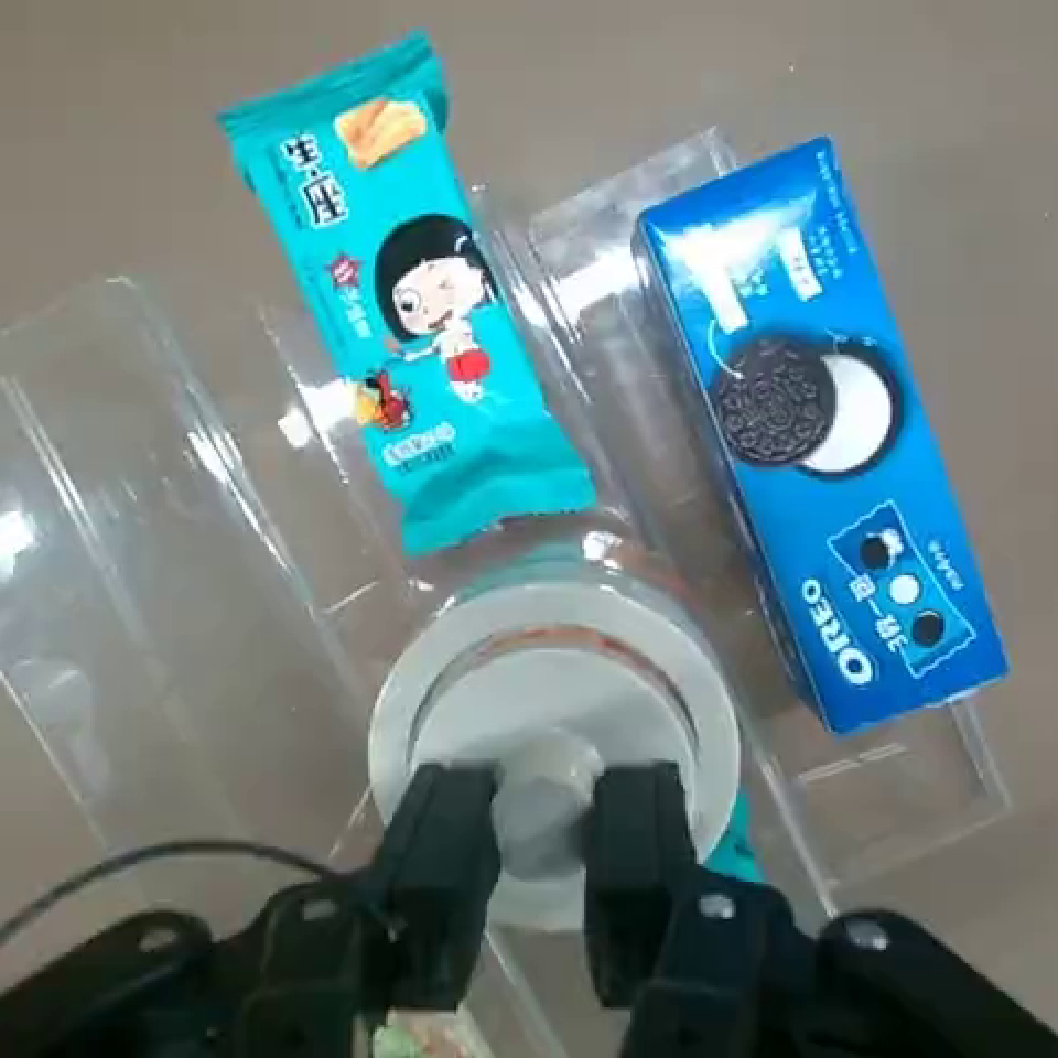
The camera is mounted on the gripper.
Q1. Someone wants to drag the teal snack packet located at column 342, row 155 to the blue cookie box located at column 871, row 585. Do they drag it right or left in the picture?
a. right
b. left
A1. a. right

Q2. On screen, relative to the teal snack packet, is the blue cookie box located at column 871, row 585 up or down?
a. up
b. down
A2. b. down

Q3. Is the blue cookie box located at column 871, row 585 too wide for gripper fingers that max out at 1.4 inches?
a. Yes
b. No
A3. a. Yes

